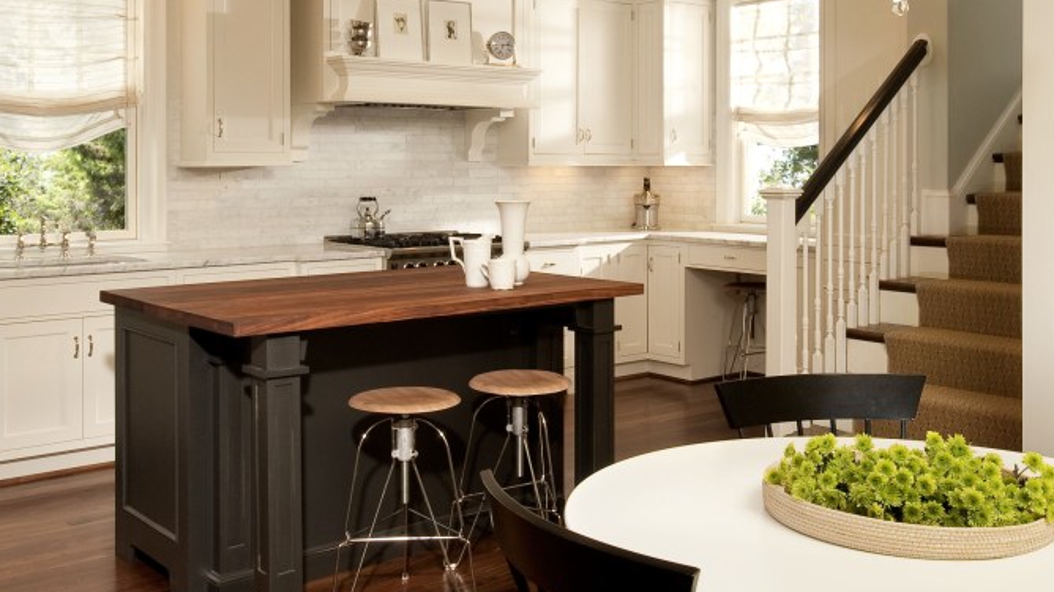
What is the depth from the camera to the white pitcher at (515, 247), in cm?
416.8
